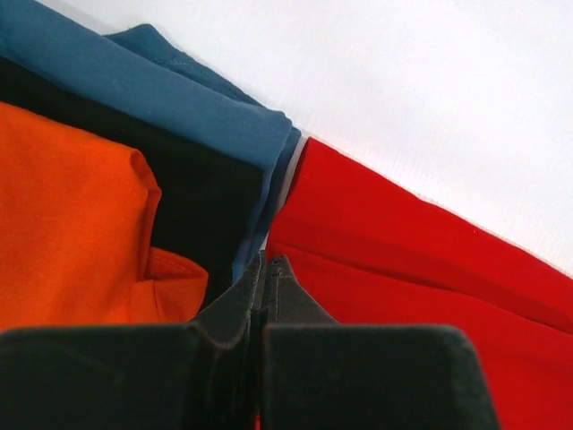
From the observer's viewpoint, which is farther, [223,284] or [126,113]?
[223,284]

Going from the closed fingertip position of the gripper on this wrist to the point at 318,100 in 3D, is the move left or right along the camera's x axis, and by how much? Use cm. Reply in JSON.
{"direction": "right", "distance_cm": 2.4}

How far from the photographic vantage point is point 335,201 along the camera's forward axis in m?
0.205

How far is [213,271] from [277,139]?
7.0 cm

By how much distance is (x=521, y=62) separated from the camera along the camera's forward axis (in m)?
0.233

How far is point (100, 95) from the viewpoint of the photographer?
0.153 meters

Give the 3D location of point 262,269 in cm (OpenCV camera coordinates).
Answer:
(-0.9, 1.7, 12.1)

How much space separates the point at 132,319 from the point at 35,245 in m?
0.050

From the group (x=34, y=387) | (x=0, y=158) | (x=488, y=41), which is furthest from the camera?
(x=488, y=41)

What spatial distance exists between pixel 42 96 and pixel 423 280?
0.223 meters

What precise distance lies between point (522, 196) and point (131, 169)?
25.3cm

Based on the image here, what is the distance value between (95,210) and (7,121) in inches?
1.92

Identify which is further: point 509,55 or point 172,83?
point 509,55

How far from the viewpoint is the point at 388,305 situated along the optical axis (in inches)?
8.36

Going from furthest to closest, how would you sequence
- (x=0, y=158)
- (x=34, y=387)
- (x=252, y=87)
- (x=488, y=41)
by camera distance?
(x=488, y=41), (x=252, y=87), (x=0, y=158), (x=34, y=387)

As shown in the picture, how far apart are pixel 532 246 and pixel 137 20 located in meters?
0.295

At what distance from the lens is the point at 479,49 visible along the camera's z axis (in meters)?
0.225

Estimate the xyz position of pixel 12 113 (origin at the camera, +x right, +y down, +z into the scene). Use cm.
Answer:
(-11.2, -4.3, 14.1)

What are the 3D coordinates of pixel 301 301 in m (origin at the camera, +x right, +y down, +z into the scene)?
(0.003, 0.021, 0.092)

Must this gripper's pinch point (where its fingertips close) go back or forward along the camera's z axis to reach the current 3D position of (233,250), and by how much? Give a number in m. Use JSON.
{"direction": "forward", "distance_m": 0.023}

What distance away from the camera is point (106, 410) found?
0.029 meters

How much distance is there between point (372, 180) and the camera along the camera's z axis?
21.2 cm

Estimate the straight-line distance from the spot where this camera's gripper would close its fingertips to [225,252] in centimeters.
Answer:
3.2

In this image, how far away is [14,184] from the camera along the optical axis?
5.57 inches

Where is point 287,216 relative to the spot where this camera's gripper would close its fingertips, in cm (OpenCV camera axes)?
(0.6, -2.0, 4.9)

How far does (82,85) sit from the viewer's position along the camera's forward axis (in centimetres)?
15.2

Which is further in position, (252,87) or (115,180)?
(252,87)
